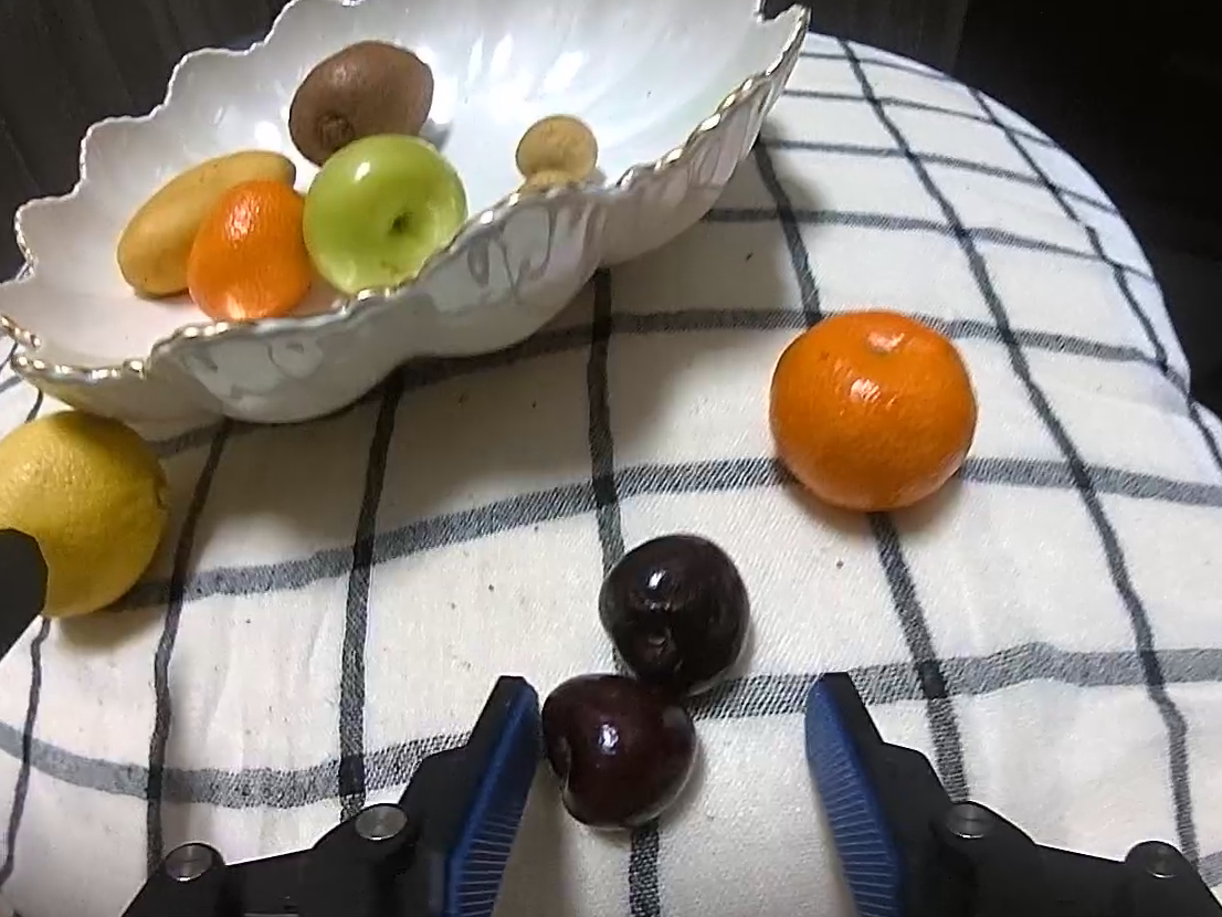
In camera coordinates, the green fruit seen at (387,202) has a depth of 0.15 m.
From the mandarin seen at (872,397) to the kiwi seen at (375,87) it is 0.21 m.
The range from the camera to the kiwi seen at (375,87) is 0.19 m.
